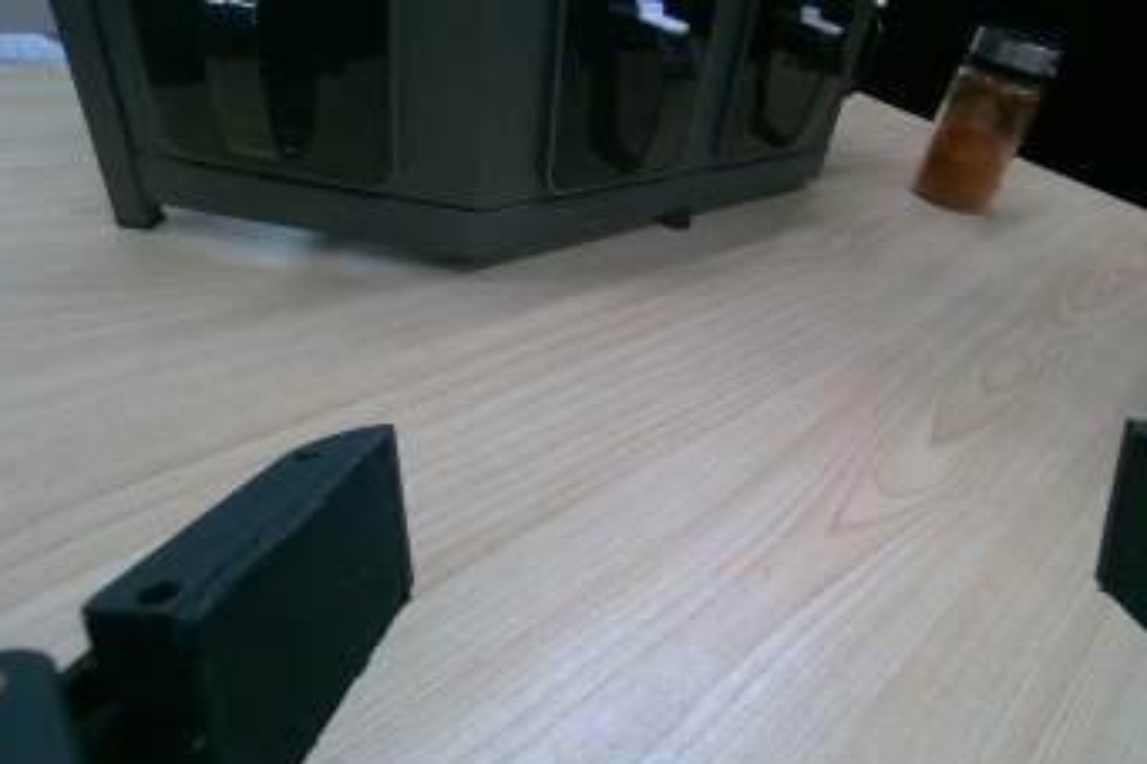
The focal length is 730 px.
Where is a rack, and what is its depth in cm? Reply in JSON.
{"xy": [449, 116], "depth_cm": 27.2}
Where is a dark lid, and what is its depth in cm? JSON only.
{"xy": [1017, 52], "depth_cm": 44.7}
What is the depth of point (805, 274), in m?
0.383
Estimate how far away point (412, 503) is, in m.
0.210
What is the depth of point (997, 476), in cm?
27.4
